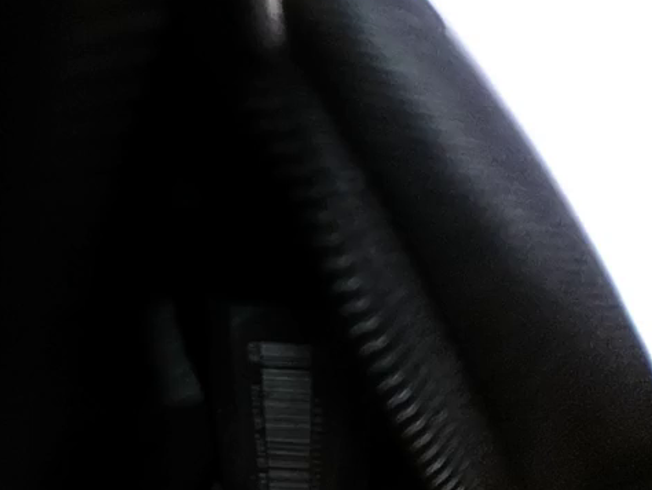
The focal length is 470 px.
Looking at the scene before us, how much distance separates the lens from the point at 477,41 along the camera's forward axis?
52.9cm

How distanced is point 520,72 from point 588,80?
0.084 metres

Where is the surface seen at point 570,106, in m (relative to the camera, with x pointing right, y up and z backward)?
(0.288, 0.161, -0.482)

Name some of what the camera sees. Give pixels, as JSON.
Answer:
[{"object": "barcode label", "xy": [289, 420]}]

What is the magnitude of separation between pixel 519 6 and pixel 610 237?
303mm

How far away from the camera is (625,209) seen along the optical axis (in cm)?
45.2

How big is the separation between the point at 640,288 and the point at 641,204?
93 mm

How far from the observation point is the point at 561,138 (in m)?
0.486

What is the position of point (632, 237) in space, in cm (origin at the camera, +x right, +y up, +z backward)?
(34.4, 1.0, -44.7)

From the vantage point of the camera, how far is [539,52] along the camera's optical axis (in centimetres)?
49.7

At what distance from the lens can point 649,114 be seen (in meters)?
0.440

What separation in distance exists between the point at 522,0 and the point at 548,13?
3.7 centimetres

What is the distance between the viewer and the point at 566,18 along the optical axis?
0.482 m

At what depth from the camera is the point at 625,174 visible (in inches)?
17.84

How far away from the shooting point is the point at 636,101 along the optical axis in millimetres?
447
